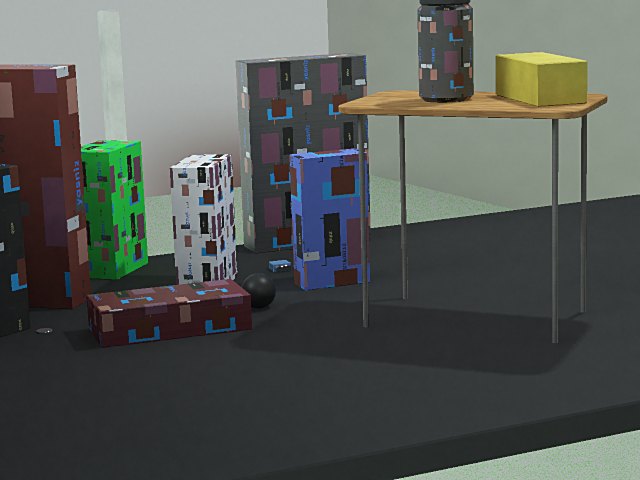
Calculate the distance from the box at 114,208 to the surface at 112,251. (in meters) Just the number.
0.06
I'd like the distance from the camera to the ball at 260,289. (in meters) Just the number.
1.75
What's the depth of the box at 114,208 in this frame? (in meters) Just the number.
1.93
how far away is the surface at 138,184 from the camera in this shot
(in meters) Just the number.
1.99
